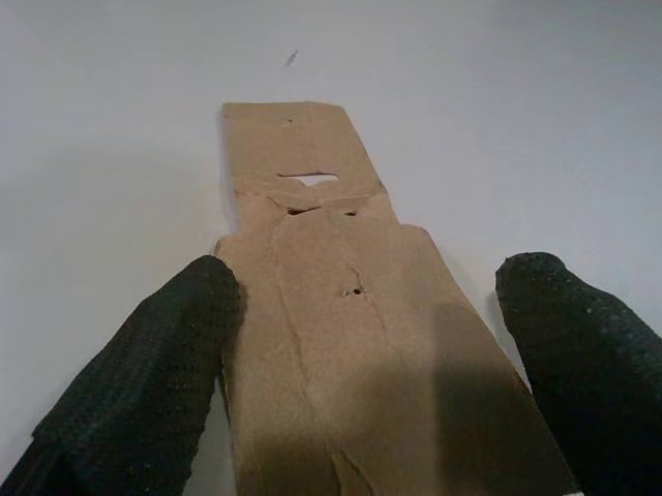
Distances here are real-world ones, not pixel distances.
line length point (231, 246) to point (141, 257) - 1.2 in
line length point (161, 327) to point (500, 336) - 3.1 in
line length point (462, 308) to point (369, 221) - 1.5 in
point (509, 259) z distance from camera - 3.7 in
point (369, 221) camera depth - 5.0 in
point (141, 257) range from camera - 4.9 in
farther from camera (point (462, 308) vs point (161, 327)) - point (462, 308)
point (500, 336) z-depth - 4.1 in
